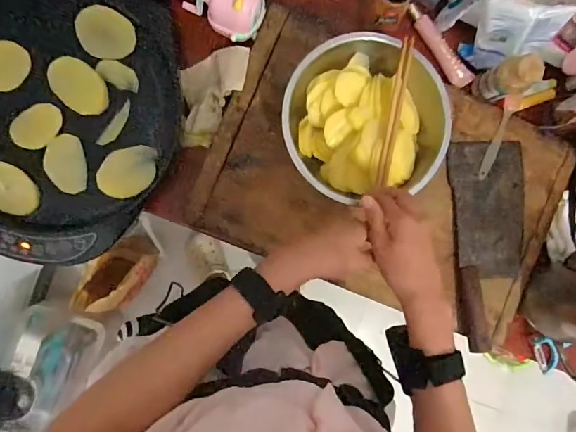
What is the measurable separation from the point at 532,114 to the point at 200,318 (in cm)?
58.4

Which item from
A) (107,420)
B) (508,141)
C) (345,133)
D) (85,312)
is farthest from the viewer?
(85,312)

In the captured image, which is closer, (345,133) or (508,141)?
(345,133)

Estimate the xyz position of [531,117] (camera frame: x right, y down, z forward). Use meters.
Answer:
(0.379, -0.154, 0.639)

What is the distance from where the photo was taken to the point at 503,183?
62.6 centimetres

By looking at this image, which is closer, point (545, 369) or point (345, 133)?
point (345, 133)

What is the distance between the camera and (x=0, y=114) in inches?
22.96

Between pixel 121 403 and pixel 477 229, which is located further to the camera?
pixel 477 229

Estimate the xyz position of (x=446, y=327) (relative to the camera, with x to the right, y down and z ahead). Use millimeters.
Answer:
(158, 111, 416)

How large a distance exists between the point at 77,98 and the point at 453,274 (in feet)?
1.893

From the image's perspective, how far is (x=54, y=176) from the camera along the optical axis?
0.584 meters

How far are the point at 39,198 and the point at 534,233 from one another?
71.1 cm

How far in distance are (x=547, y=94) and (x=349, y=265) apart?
0.477 m

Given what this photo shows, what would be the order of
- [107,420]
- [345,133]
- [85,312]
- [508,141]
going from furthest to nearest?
1. [85,312]
2. [508,141]
3. [345,133]
4. [107,420]

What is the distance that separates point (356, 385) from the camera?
460mm

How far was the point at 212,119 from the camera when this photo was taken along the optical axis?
1.986 feet

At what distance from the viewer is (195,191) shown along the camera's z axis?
1.944 feet

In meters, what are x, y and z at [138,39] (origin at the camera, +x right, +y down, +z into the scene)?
(-0.196, -0.234, 0.581)

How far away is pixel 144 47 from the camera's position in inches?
22.97

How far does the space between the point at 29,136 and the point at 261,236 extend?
1.082 feet

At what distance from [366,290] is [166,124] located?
366 mm

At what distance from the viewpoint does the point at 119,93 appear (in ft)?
1.928

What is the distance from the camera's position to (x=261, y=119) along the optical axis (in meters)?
0.606
